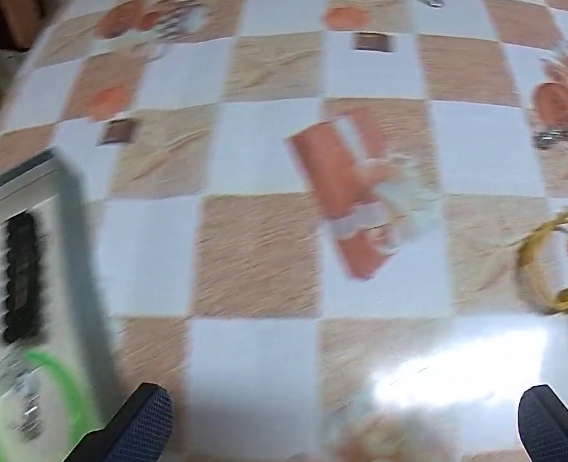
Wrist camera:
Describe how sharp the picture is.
Soft and blurry
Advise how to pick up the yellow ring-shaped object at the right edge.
Grip its rim gently
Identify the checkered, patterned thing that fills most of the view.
It is a printed covering on a table or similar flat surface.
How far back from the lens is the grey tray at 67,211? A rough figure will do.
206 mm
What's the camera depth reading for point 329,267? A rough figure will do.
203 mm
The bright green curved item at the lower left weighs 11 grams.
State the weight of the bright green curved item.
11 grams
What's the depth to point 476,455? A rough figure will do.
157 mm
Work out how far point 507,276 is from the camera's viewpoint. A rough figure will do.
189 mm
